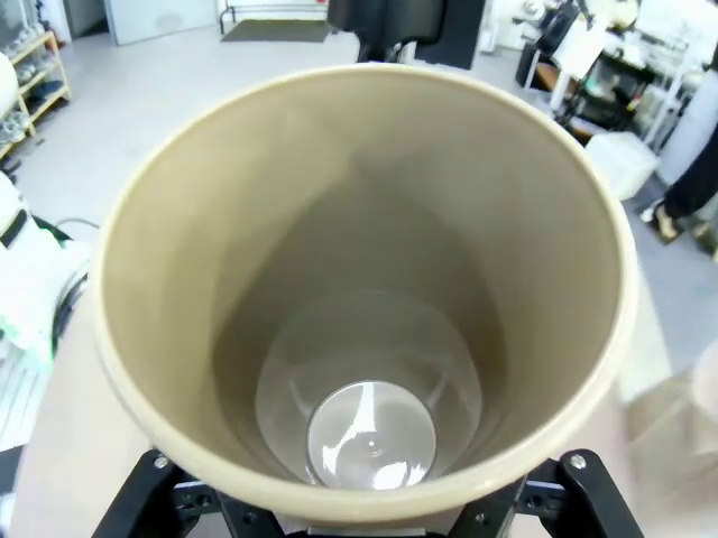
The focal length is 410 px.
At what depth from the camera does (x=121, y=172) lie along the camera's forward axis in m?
1.764

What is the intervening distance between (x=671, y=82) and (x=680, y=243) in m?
1.059

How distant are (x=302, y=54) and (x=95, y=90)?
159.1 cm

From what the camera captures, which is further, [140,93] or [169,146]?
[140,93]

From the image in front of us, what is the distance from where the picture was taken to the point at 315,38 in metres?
2.844

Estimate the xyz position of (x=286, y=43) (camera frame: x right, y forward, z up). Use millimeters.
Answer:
(-607, 2777, 1837)

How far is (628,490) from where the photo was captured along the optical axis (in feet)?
0.968

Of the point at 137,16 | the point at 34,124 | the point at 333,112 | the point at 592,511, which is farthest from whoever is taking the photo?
the point at 137,16

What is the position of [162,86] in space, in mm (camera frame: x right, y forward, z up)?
(-1364, 2301, 1292)

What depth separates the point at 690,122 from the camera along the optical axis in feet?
5.887

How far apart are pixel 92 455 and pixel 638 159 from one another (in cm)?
235.9

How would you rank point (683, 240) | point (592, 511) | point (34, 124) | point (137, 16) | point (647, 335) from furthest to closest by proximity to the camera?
point (137, 16)
point (34, 124)
point (683, 240)
point (647, 335)
point (592, 511)

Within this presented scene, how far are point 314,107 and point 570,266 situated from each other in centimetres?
7.8

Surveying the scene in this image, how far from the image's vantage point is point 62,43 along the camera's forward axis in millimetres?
3050

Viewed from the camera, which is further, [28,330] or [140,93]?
[140,93]

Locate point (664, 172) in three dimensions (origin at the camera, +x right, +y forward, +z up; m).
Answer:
(1.973, 2.097, 0.698)

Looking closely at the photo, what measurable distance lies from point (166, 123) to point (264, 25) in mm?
1715

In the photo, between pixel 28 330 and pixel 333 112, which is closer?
pixel 333 112

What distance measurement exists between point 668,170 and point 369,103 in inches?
112.53

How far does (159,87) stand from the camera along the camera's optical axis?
230.0 centimetres

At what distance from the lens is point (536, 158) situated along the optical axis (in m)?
0.090

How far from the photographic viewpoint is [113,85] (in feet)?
7.729

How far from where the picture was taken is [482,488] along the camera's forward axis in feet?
0.170
